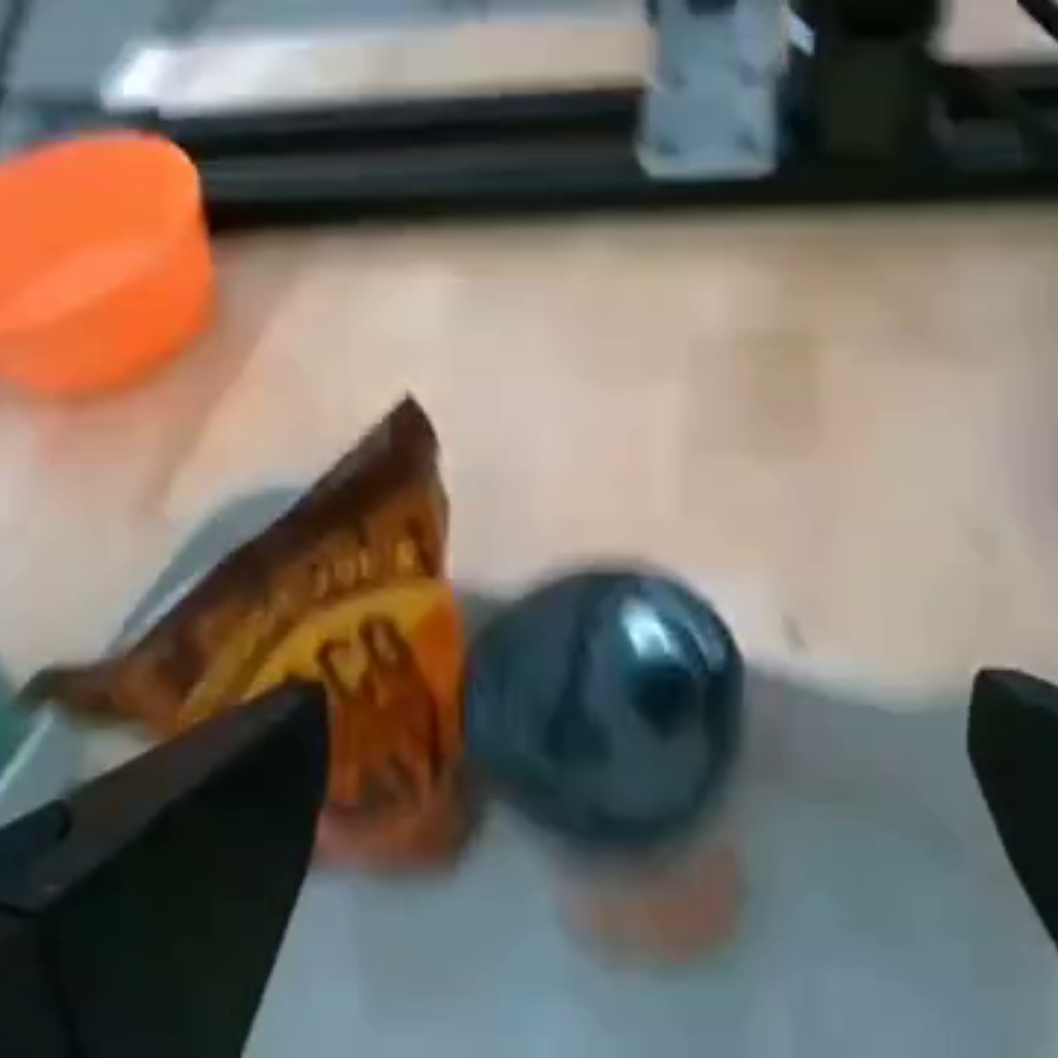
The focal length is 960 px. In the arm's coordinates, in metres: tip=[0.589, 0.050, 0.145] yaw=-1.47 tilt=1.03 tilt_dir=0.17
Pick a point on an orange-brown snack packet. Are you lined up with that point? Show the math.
Orange-brown snack packet: pixel (312, 653)
Where the gripper would land if it went straight down: (669, 994)
Error right in the picture ≈ -0.057 m
Error up in the picture ≈ 0.034 m
Picture right, in the arm's axes = (cos(yaw), sin(yaw)) = (cos(-1.47), sin(-1.47)) = (0.101, -0.995)
Picture up, in the arm's axes = (-sin(yaw), cos(yaw)) = (0.995, 0.101)
Move = error right * picture right + error up * picture up = -0.057 * (0.101, -0.995) + 0.034 * (0.995, 0.101) = (0.028, 0.060) m
Goal = tip + move = (0.589, 0.050) + (0.028, 0.060) = (0.617, 0.110) m
Length of the move = sqrt(0.028^2 + 0.060^2) = 0.066 m
Lined up (within 0.02 m)? 0.066 >= 0.02, so no
